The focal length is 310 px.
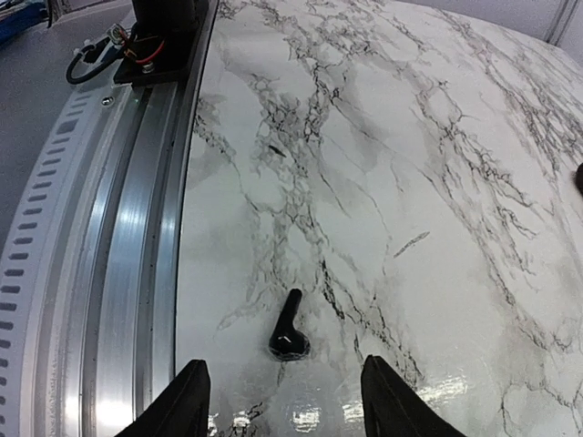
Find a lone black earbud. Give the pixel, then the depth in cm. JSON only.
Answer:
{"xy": [290, 332], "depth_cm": 12.1}

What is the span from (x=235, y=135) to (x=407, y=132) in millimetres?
121

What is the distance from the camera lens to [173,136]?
0.654ft

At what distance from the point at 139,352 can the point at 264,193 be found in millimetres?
105

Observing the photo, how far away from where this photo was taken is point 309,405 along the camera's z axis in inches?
4.52

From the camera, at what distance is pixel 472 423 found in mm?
107

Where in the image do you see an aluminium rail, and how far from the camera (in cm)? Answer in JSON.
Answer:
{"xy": [101, 274], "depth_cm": 14.4}

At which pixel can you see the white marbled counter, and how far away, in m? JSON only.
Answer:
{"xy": [383, 147], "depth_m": 0.198}

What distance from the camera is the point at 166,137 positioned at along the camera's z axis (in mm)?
198

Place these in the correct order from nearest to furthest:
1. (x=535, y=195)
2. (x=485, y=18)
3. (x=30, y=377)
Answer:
1. (x=30, y=377)
2. (x=535, y=195)
3. (x=485, y=18)

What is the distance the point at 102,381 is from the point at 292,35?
32.6 cm

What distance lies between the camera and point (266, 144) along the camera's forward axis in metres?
0.195

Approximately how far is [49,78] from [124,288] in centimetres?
27.9

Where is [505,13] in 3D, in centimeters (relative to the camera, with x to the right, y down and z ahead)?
(45.8, -42.1, 44.2)

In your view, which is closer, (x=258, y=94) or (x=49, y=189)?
(x=49, y=189)

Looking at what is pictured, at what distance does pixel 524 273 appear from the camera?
0.491 feet

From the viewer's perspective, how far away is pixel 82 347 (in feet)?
0.402

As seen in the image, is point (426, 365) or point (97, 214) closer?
point (426, 365)

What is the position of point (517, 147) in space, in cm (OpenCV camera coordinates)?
(20.0, -5.9, 21.3)

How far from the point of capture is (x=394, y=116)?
8.57 inches
